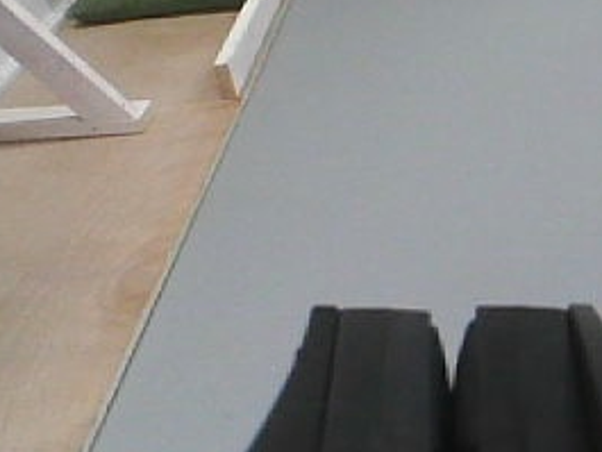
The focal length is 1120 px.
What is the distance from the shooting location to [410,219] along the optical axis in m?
1.79

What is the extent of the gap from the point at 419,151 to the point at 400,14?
2.013 ft

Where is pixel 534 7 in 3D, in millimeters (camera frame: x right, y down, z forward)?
(506, -473, 2386)

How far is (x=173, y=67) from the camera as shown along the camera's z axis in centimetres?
240.7

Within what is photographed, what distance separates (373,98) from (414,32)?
11.55 inches

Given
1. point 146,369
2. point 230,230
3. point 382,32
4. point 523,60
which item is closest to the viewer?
point 146,369

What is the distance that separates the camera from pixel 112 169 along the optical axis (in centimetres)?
207.6

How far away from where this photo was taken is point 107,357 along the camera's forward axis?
1.63m

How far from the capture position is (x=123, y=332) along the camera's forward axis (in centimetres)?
167.1

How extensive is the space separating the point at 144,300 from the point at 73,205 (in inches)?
13.49

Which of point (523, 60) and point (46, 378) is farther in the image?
point (523, 60)

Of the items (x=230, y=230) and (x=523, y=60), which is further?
(x=523, y=60)

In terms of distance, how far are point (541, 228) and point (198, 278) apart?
52.7 cm

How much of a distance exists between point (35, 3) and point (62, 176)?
722 mm

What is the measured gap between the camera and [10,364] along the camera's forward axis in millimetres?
1659

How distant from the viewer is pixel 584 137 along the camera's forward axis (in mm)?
1897

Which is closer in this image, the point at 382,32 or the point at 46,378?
the point at 46,378

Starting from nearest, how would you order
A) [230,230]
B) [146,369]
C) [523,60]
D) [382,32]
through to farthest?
1. [146,369]
2. [230,230]
3. [523,60]
4. [382,32]

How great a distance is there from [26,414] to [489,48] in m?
1.17

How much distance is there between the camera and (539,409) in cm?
11.6

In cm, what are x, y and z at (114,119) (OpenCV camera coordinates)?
(-34.6, -20.3, 216.9)

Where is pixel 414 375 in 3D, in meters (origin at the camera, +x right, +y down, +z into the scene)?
(0.012, 0.016, 0.122)

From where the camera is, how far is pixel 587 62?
2.13 m
